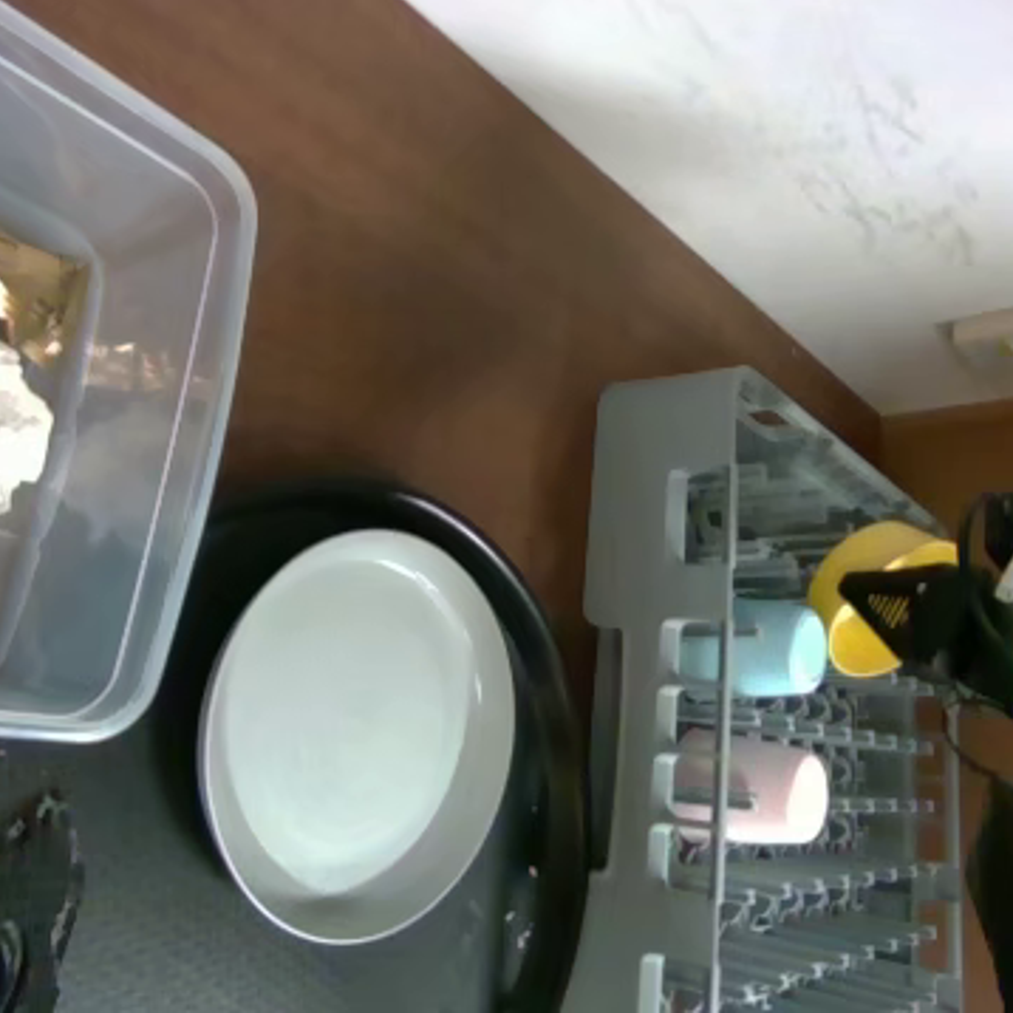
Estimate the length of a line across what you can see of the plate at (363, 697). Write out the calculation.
Physical span ≈ 18.7 cm
Edge pixels: (296, 932), (418, 537)
Span in pixels = √((418 − 296)² + (932 − 537)²) = 413 px
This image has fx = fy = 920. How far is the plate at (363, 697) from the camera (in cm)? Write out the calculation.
Distance = focal length × physical span ÷ span in pixels = 920 × 18.7 ÷ 413 = 41.7 cm
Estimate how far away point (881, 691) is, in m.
0.83
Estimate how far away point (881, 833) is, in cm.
82.5
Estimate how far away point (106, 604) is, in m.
0.28
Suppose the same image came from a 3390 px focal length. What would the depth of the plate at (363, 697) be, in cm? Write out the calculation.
Distance = focal length × physical span ÷ span in pixels = 3390 × 18.7 ÷ 413 = 153.5 cm
